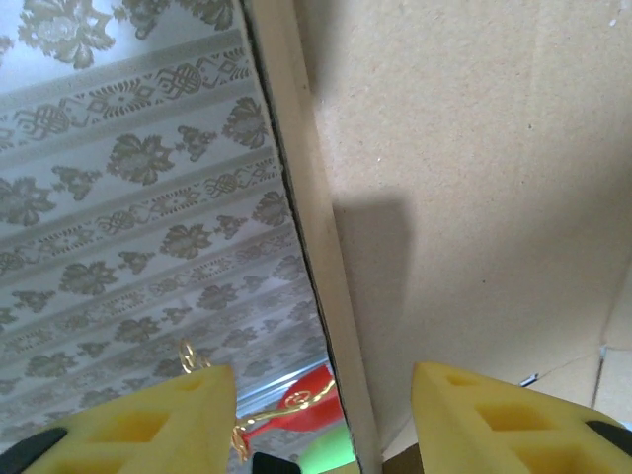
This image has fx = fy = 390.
Q1. Is the spot at [425, 382] further away from the camera than the spot at [41, 95]? (Y/N)
A1. N

Q2. Is the spot at [523, 411] further away from the camera than the spot at [22, 398]? (Y/N)
A2. N

Q3. Is the spot at [166, 254] further away from the camera than the spot at [234, 105]? (Y/N)
A3. Y

Q4. Depth reading at the spot at [435, 444] in inches? Roughly is fine.
A4. 3 inches

Q5. The spot at [22, 398] to the spot at [234, 105], how far in inches? Roughly is fine.
A5. 23 inches

Q6. The spot at [166, 254] to the spot at [435, 444], how far in inches? Roughly is fine.
A6. 20 inches

